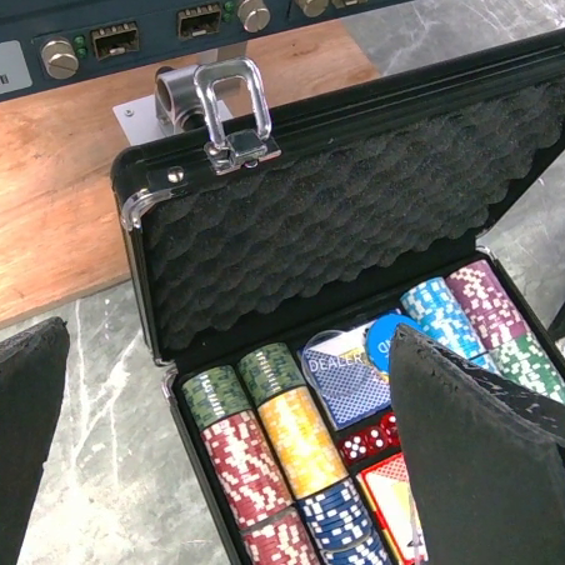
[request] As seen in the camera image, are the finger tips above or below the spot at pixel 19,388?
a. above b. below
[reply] a
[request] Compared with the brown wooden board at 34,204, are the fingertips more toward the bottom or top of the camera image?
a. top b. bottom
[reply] b
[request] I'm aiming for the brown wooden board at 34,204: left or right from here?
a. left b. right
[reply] a
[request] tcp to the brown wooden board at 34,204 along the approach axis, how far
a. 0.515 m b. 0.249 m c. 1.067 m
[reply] b
